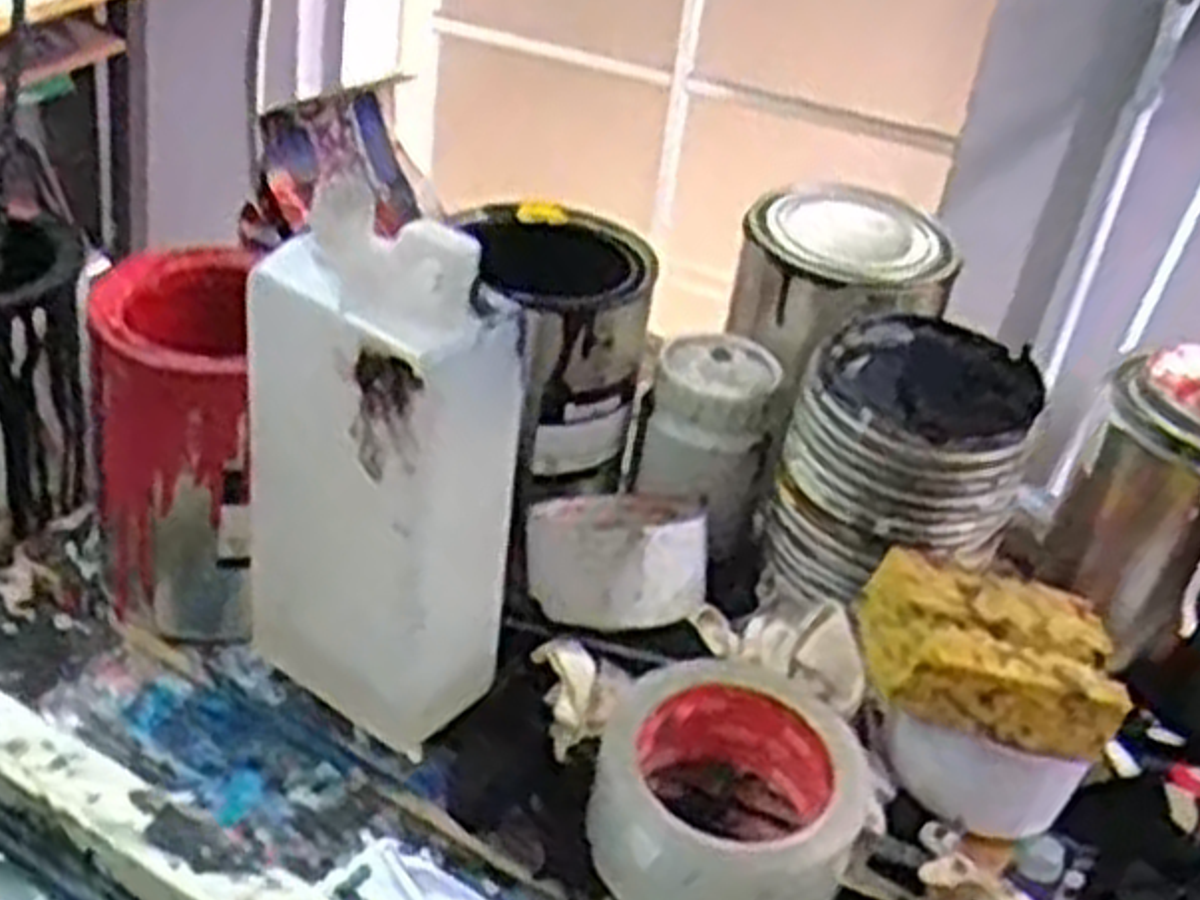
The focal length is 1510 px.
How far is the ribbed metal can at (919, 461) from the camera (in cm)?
69.4
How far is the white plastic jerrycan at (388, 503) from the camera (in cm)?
60.1
